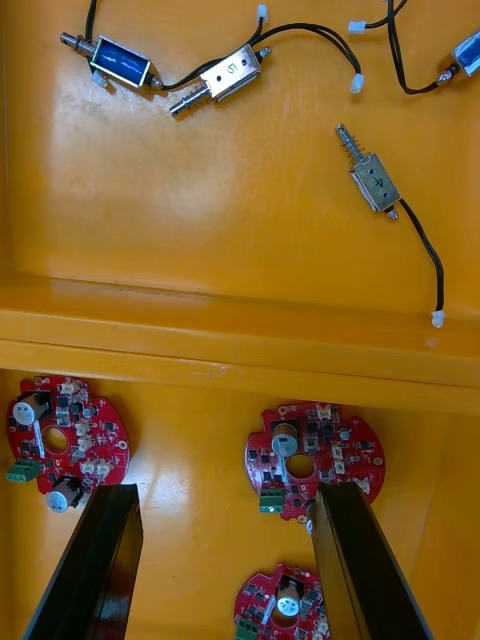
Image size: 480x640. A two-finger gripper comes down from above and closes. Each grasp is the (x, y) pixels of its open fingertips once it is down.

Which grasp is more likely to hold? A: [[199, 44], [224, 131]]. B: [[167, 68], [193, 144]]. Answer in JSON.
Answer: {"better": "A", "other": "blocked"}

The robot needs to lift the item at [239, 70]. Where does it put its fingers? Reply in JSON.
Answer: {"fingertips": [[196, 59], [229, 121]]}

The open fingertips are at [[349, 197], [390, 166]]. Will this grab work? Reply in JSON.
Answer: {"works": true}

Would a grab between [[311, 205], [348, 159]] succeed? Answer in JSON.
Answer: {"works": false, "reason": "finger_hits_object"}

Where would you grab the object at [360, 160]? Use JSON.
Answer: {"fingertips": [[338, 194], [392, 154]]}

